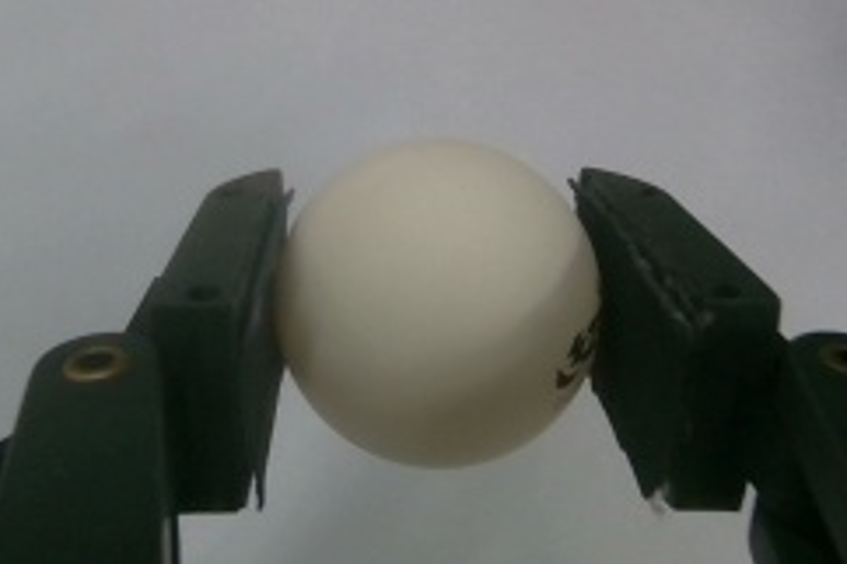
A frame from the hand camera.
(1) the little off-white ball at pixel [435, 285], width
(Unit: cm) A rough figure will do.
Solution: Maybe 3cm.
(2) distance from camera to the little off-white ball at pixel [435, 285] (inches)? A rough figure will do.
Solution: 3in from the camera.
